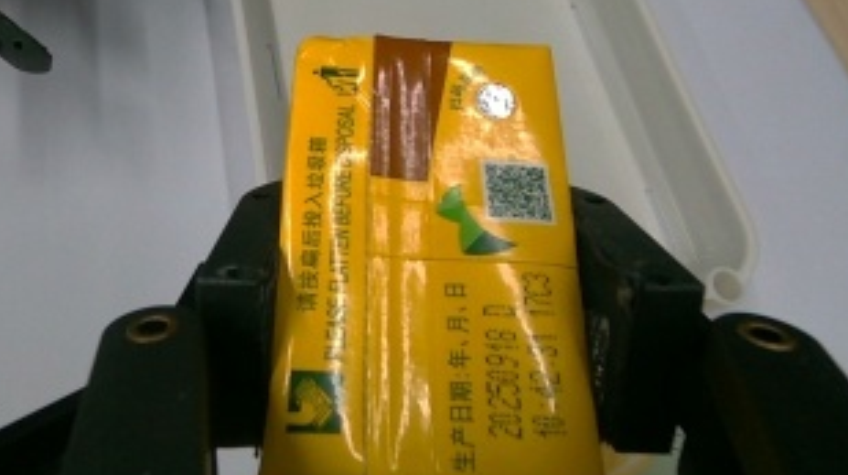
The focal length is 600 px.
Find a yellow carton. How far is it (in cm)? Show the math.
Position in the image: (429, 385)
Edge pixels: (283, 264), (574, 267)
Size in the image = sqrt((574 - 283)^2 + (267 - 264)^2) = 291 px
Actual size ≈ 3.6 cm
Depth = focal length * actual size / size in the image = 600 * 3.6 / 291 = 7.4 cm
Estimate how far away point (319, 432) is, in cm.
6.6
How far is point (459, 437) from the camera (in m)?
0.066
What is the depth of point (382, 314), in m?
0.071
